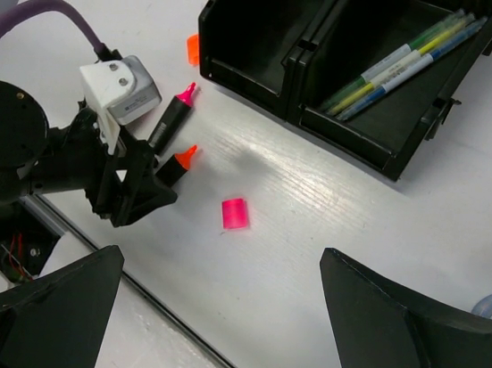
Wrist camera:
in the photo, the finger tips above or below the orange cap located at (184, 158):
below
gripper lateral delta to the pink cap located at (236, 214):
right 0.8 cm
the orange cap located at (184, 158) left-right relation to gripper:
left
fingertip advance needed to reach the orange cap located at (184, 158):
23.6 cm
